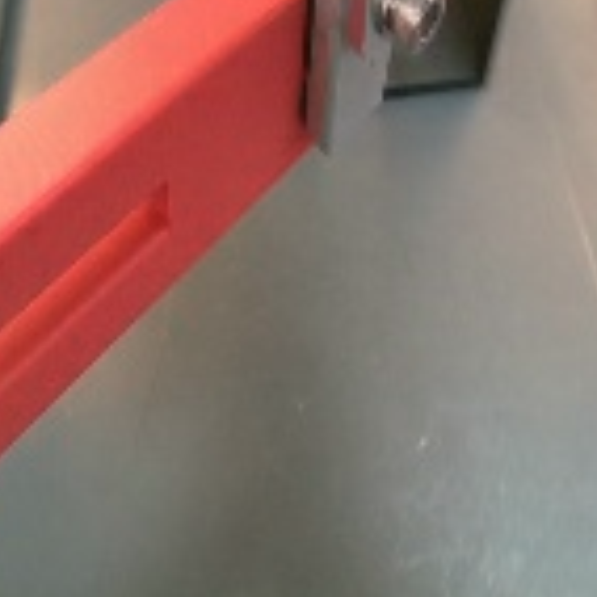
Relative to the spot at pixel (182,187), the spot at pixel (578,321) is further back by 12.6 cm.
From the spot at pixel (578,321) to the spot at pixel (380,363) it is 7.6 cm.
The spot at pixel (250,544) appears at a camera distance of 22.7 cm.
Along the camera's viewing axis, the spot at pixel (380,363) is 24.9 cm out.
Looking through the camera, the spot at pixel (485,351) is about 25.0 cm away.
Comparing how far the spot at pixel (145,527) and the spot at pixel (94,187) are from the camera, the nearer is the spot at pixel (94,187).
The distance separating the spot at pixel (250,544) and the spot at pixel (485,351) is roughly 10.0 cm.
